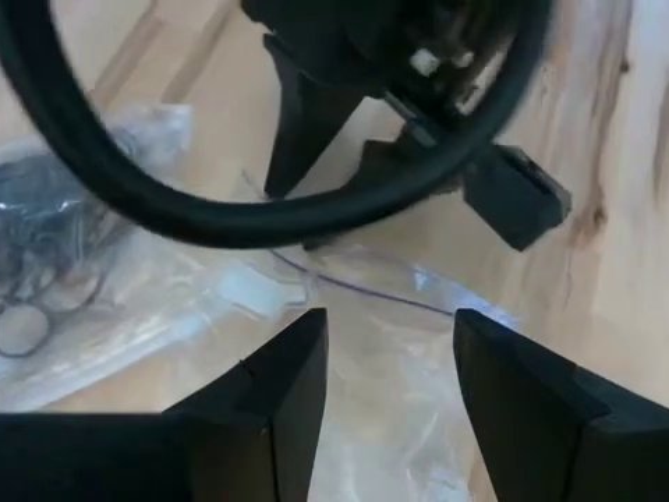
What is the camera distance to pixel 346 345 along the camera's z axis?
21.7 cm

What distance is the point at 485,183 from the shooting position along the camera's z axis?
0.150 meters

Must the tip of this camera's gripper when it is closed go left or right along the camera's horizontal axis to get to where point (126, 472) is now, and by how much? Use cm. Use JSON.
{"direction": "left", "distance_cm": 2.9}

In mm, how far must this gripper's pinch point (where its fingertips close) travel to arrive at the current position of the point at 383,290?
118

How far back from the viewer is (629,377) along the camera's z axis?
20.8 centimetres

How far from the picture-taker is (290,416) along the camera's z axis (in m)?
0.068

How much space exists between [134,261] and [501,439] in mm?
203

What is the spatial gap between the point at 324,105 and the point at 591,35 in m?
0.194

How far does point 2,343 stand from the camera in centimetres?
21.6

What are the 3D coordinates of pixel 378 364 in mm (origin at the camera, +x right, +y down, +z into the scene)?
(21, 54, 213)

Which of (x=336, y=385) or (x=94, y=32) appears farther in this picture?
(x=94, y=32)

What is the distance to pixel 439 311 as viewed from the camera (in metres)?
0.222

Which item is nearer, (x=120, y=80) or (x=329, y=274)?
(x=329, y=274)

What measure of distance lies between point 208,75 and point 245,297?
143mm

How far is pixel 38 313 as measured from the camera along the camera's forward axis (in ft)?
0.720

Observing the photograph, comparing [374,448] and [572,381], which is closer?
[572,381]

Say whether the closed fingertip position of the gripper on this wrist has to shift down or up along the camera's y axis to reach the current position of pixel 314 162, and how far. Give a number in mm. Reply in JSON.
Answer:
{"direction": "up", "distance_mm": 65}

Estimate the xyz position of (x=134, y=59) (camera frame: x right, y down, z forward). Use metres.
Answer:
(-0.124, -0.119, 0.282)

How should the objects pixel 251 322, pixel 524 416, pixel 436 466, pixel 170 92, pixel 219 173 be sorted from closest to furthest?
pixel 524 416
pixel 436 466
pixel 251 322
pixel 219 173
pixel 170 92

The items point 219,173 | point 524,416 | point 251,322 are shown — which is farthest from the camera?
point 219,173

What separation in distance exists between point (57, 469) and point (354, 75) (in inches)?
4.76

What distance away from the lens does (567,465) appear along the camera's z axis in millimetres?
56

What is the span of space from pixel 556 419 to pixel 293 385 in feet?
0.123

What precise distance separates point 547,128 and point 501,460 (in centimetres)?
23.0

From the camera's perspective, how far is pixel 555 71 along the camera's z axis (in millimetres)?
270

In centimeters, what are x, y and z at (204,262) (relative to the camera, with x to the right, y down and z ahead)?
(-6.7, 0.6, 23.4)

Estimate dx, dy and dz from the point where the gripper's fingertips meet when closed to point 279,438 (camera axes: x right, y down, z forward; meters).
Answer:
(-0.020, 0.006, -0.047)
